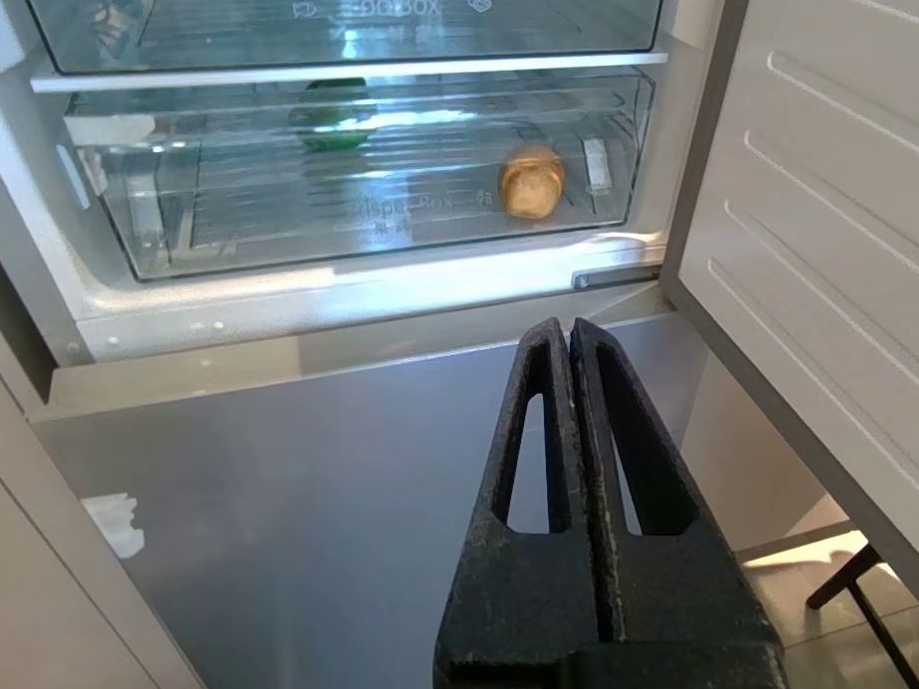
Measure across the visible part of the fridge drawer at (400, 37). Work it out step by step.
True size ≈ 44.4 cm
Endpoints: (44, 37), (653, 37)
Size in the image = 653 - 44 = 609 px
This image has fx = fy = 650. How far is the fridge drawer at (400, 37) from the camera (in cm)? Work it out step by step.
Depth = focal length × true size / size in the image = 650 × 44.4 / 609 = 47.4 cm
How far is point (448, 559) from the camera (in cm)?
78.7
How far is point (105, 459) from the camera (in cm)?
54.1
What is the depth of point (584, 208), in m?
0.640
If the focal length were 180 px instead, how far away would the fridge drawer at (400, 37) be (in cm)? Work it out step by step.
Depth = focal length × true size / size in the image = 180 × 44.4 / 609 = 13.1 cm
